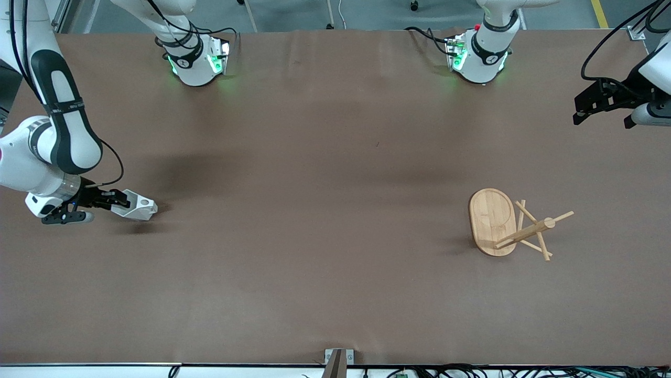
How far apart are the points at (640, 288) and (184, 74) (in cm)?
164.1
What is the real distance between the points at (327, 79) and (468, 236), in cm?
75.0
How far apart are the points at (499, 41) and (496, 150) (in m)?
0.354
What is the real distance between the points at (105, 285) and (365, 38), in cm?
125.2
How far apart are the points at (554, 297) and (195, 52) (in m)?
1.395
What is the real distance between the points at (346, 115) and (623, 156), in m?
0.960
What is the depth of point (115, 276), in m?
1.058
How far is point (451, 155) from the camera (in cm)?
117.2
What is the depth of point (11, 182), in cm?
73.2
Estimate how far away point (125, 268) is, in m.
1.065
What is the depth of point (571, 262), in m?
1.044
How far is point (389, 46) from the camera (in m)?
1.342
